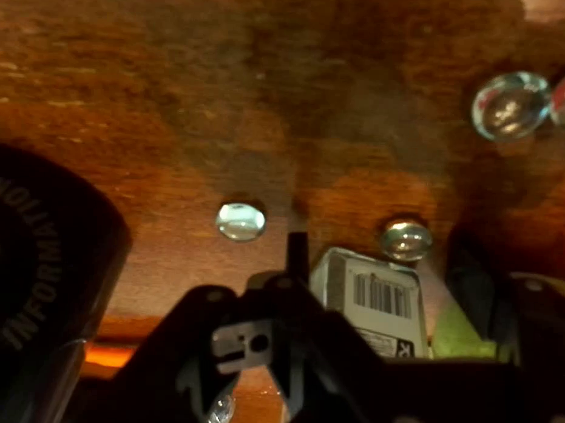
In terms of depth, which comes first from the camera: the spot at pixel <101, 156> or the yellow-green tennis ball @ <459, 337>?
the spot at pixel <101, 156>

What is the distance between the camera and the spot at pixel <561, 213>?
~14.8 cm

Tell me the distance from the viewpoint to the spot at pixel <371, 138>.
~13.4 cm

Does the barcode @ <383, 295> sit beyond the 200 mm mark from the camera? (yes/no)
no

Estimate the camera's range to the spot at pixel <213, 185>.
~15.7 cm

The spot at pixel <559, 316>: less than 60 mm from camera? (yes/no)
no

